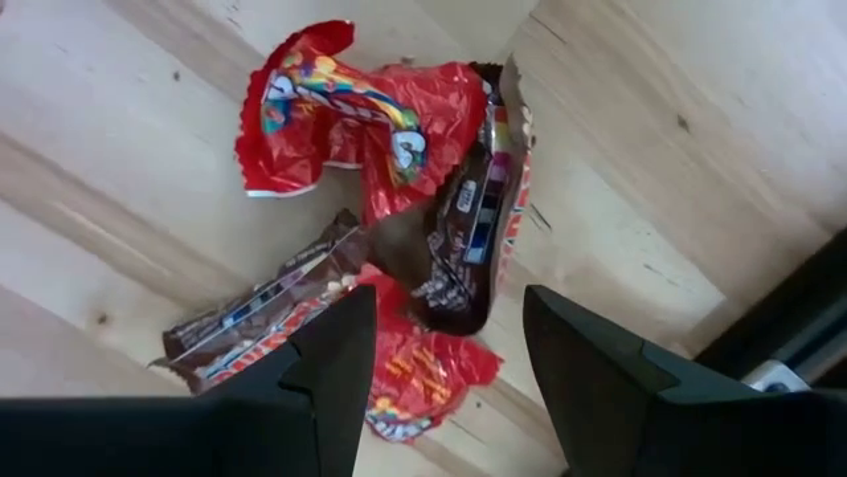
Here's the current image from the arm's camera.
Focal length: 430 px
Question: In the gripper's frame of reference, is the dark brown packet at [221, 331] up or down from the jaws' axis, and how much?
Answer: Down: 3.1 centimeters

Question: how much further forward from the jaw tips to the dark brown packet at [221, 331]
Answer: 3.6 centimeters

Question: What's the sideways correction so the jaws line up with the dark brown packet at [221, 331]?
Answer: Left: 8.2 centimeters

